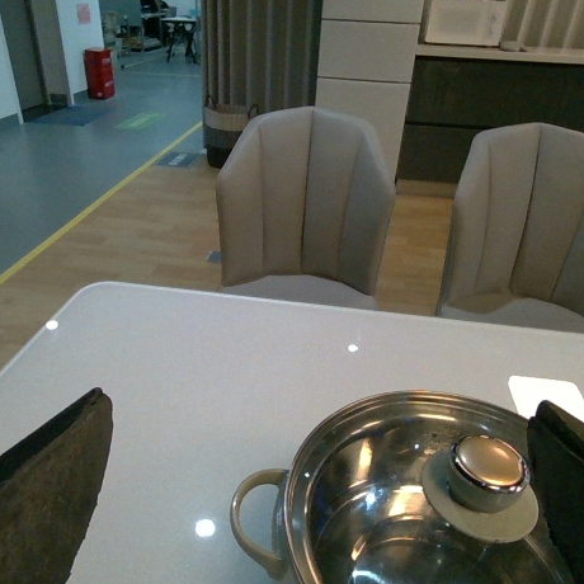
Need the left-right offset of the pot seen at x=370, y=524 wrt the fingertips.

7.1 centimetres right

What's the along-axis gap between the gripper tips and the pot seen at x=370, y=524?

about 19.0 centimetres

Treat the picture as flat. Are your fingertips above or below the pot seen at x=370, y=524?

above

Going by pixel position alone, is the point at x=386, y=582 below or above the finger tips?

below

